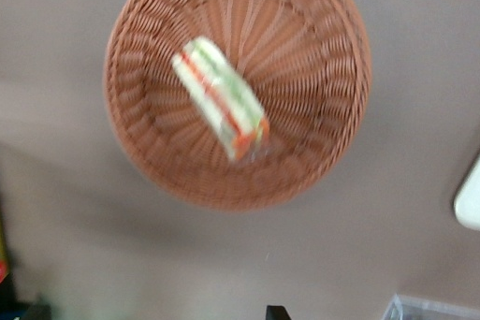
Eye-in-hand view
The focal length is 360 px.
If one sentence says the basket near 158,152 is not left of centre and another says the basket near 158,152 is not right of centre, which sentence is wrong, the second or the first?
the first
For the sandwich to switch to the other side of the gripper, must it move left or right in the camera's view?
left
